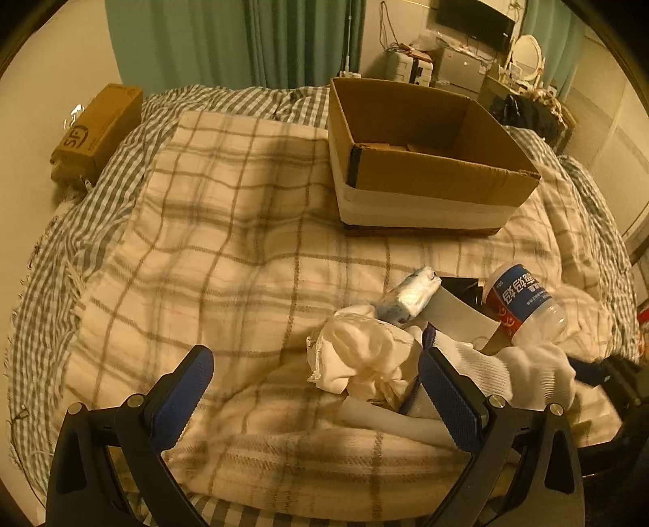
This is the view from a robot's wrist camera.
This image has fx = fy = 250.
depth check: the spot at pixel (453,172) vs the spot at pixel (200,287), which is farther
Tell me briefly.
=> The spot at pixel (200,287).
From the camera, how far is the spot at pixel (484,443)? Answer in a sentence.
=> It's 4.5 centimetres away.
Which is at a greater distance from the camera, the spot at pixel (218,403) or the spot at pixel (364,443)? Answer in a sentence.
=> The spot at pixel (218,403) lies farther out.
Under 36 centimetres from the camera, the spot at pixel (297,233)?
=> yes
